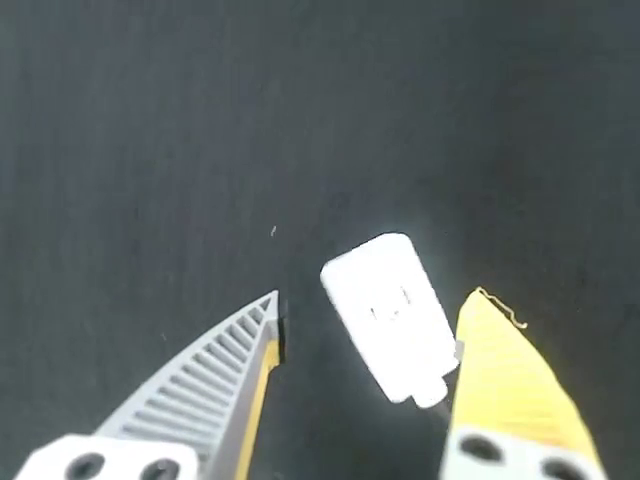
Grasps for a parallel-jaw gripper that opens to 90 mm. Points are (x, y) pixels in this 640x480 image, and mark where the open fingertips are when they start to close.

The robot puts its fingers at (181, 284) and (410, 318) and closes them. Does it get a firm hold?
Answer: No

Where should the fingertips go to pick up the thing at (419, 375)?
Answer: [[322, 359], [456, 285]]

